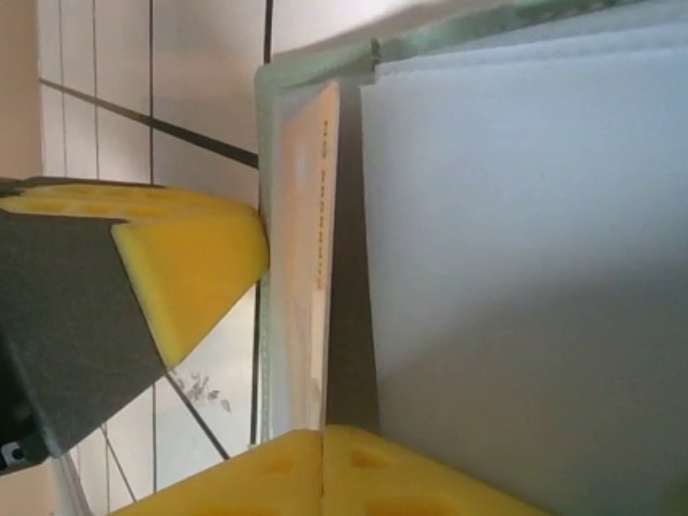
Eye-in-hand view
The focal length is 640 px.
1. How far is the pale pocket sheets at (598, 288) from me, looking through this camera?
6.9 cm
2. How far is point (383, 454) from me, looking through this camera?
8.2 cm
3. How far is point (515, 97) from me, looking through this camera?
8.0 cm
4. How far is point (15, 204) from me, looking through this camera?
14.1 cm
